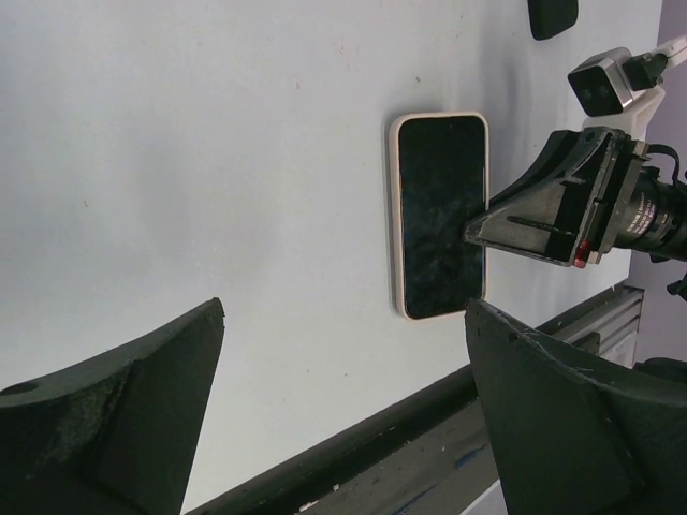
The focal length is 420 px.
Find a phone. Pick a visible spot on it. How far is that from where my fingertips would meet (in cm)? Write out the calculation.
Where the fingertips would meet: at (342, 310), depth ≈ 14.9 cm
Phone: at (437, 149), depth ≈ 30.0 cm
Ahead = object depth - fingertip depth = 30.0 - 14.9 = 15.1 cm
Right of the fingertips ≈ 6.7 cm
Down from the fingertips ≈ -9.8 cm
Total distance = sqrt(ahead^2 + right^2 + down^2) = sqrt(15.1^2 + 6.7^2 + (-9.8)^2) = 19.2 cm
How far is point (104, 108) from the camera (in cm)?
17.9
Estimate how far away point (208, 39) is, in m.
0.203
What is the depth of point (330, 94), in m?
0.253
